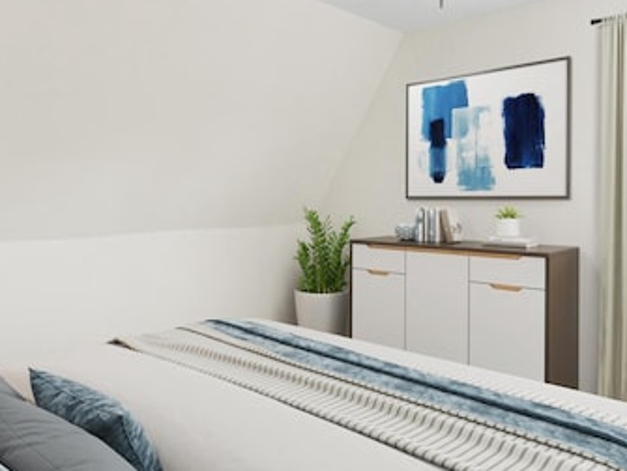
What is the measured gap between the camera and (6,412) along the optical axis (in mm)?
1168

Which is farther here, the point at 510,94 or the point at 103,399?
the point at 510,94

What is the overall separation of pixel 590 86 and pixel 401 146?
4.35 feet

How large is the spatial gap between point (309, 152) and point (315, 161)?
146 mm

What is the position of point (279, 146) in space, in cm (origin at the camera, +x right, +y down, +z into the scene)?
(-26, -65, 438)

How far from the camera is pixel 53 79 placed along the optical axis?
2879 mm

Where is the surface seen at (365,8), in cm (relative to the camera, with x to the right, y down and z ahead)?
(32, -146, 388)

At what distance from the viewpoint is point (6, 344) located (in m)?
3.31

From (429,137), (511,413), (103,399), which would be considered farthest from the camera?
(429,137)

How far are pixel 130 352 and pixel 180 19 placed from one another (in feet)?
6.00

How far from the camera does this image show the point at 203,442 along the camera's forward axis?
55.8 inches

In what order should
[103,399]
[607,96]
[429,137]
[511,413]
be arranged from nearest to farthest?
[103,399] < [511,413] < [607,96] < [429,137]

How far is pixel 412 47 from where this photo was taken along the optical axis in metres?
4.48

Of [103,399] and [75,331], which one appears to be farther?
[75,331]

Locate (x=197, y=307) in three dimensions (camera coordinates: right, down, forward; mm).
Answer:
(-845, 513, 4344)

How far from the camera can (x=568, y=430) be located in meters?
1.62

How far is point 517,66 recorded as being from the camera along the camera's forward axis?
3936mm

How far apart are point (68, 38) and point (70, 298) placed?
1.59 meters

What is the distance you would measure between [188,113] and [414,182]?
174cm

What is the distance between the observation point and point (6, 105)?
9.19 ft

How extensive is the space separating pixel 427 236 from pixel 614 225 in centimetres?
106

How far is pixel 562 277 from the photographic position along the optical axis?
3543 mm
